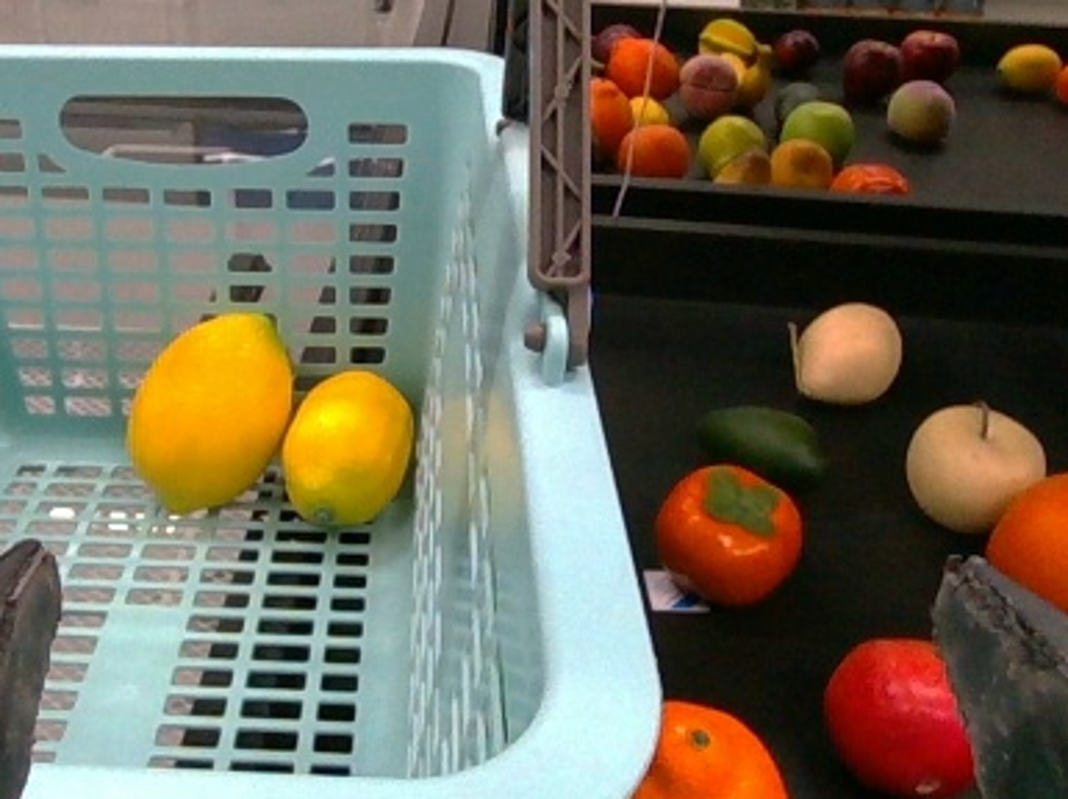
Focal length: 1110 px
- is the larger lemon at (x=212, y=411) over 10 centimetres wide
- no
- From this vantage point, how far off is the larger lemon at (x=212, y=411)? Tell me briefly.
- Estimated at 46.1 centimetres.
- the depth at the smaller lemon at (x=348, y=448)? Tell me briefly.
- Close to 45.8 centimetres.
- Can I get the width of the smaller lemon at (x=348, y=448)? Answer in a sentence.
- My estimate is 5.5 centimetres.
